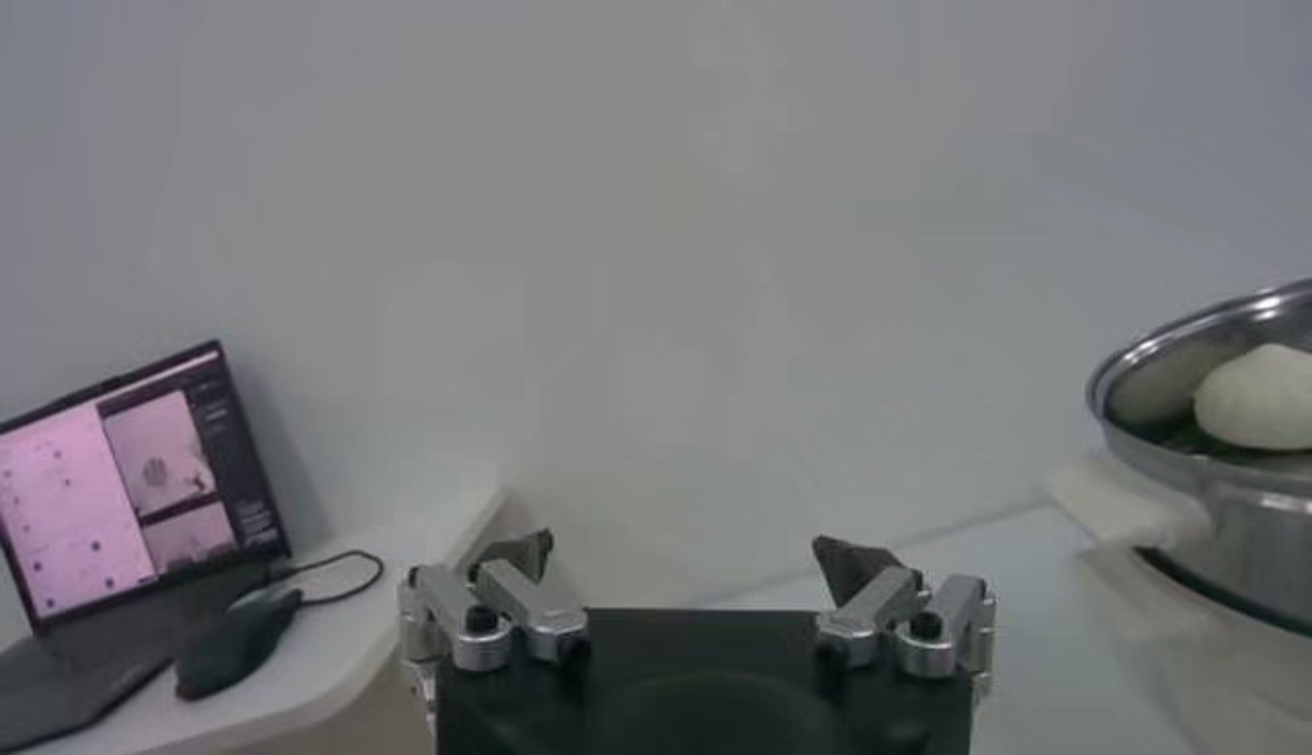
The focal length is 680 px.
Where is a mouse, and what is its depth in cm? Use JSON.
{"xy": [236, 643], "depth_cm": 49.8}
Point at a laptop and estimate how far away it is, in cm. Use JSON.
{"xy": [134, 495], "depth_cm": 75.6}
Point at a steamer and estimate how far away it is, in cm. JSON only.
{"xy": [1255, 526], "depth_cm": 28.2}
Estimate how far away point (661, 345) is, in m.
0.700
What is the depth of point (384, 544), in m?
0.680
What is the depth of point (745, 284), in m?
0.680
